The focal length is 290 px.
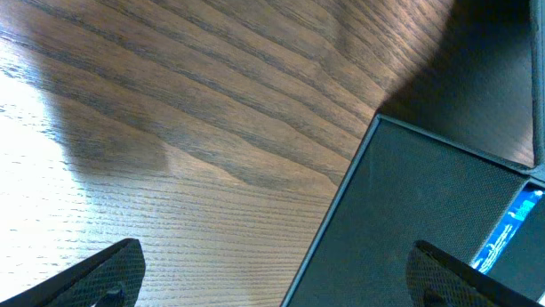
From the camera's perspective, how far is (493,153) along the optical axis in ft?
0.894

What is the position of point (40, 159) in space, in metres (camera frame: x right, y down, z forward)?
(-0.085, 0.002, 0.105)

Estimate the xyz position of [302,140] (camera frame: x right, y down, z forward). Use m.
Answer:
(0.016, -0.007, 0.158)

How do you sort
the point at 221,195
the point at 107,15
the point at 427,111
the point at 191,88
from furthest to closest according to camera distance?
the point at 427,111 > the point at 221,195 > the point at 191,88 > the point at 107,15

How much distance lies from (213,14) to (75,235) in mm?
108

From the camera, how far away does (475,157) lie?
129 mm

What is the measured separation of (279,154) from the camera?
154 mm

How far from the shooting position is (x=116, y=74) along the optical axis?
0.105m

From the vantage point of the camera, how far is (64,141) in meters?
0.106

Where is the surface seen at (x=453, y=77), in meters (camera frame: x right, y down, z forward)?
(0.125, -0.052, 0.197)

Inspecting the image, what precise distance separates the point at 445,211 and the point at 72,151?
16.2 cm

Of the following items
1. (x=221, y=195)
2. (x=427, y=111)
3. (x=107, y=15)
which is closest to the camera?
(x=107, y=15)

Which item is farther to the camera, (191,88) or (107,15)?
(191,88)

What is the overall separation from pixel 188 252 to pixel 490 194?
0.145 metres

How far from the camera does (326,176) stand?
0.584ft

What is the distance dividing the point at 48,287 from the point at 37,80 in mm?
70

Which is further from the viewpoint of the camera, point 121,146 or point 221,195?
point 221,195

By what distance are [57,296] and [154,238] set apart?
0.081 meters

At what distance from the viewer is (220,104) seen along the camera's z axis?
0.420ft

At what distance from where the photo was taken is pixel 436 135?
0.147 meters

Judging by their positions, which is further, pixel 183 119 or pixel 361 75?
pixel 361 75

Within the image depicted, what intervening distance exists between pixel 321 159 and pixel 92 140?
0.115 metres

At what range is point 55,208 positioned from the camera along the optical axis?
11.4 cm
